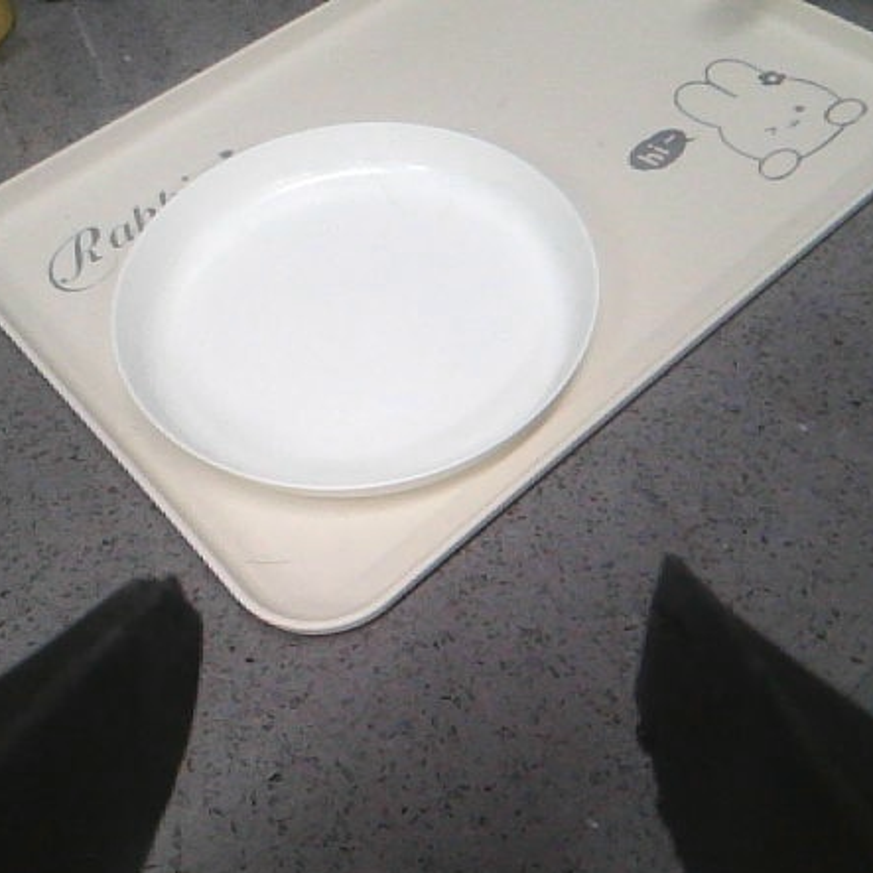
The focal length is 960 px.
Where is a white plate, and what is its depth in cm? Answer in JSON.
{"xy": [359, 304], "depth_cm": 38.1}
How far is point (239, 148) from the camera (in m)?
0.445
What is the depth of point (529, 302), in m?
0.373
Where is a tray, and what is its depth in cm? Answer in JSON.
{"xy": [714, 133], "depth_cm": 42.7}
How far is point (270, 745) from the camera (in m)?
0.290
